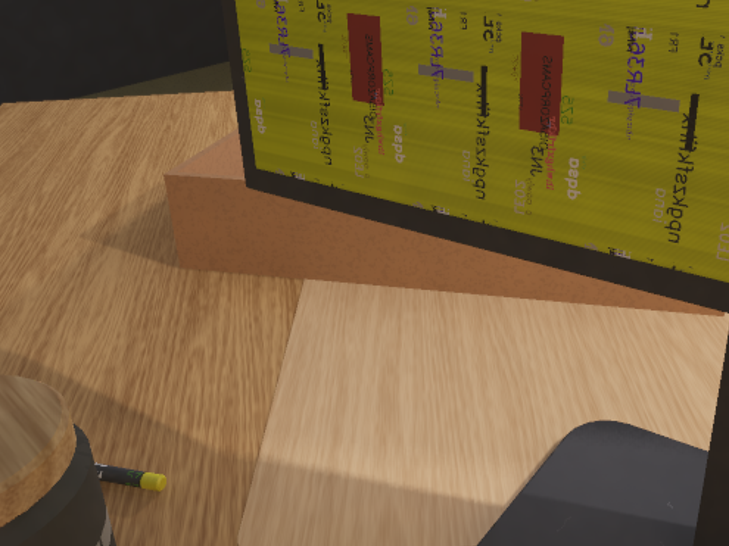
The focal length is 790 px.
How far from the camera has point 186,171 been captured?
0.609 metres

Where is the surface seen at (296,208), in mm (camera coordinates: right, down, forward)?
(-47, -46, 572)

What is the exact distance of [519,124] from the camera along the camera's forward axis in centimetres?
27.5

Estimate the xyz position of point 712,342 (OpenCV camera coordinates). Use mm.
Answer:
(221, 45, 481)

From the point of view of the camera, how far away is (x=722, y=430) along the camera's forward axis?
0.280m

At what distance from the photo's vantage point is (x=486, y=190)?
29.4cm

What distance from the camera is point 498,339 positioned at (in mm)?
503

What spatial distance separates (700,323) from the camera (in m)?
0.503

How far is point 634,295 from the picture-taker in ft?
1.711

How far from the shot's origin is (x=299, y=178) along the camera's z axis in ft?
1.172

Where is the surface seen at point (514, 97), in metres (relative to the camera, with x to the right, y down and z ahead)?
(0.052, -0.061, 0.272)

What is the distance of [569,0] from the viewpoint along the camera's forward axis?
245mm
